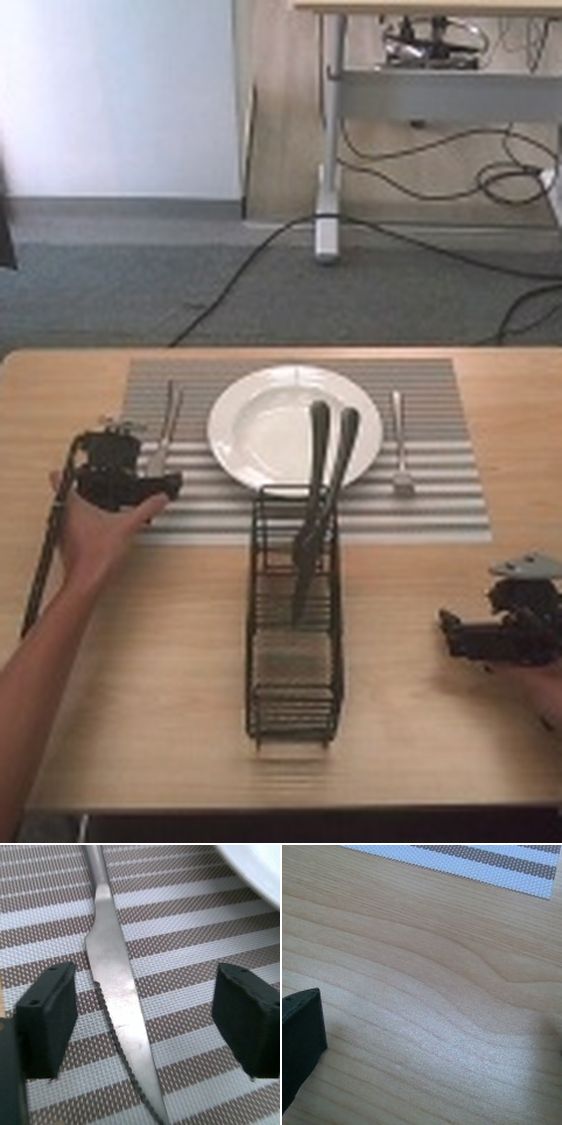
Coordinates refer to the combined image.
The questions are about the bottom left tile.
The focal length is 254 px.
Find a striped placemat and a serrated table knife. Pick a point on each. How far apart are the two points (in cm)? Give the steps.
Striped placemat: at (186, 933), depth: about 14.9 cm
Serrated table knife: at (118, 982), depth: about 12.9 cm
Offset in the image plane: about 4.8 cm
Depth offset = 14.9 - 12.9 = 2.0 cm
Straight-line distance = sqrt(offset in the image plane^2 + depth offset^2) = sqrt(4.8^2 + 2.0^2) = 5.2 cm
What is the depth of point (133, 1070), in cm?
11.3
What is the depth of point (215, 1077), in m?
0.12
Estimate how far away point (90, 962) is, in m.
0.13
